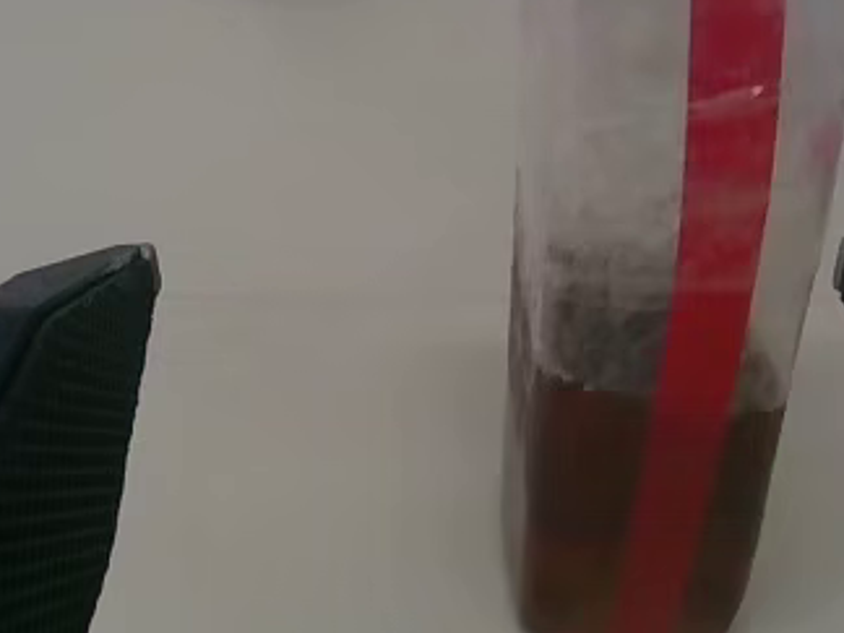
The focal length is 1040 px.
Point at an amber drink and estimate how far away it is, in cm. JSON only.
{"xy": [647, 506], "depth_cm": 16.6}
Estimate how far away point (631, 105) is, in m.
0.137
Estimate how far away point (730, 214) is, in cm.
14.1
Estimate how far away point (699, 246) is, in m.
0.144
